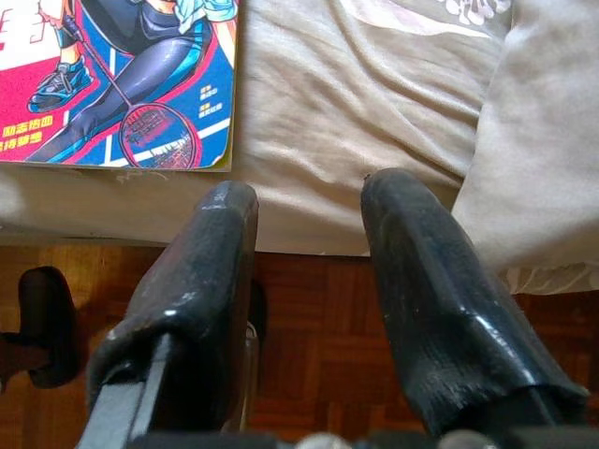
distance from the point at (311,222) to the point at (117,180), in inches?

They're about 5 in apart.

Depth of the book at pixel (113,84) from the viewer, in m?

I'd say 0.23 m.

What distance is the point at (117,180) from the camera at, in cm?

I'd say 25 cm.

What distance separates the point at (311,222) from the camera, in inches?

It's roughly 10 in from the lens.

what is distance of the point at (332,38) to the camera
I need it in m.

About 0.24 m.

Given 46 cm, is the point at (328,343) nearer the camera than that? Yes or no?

no

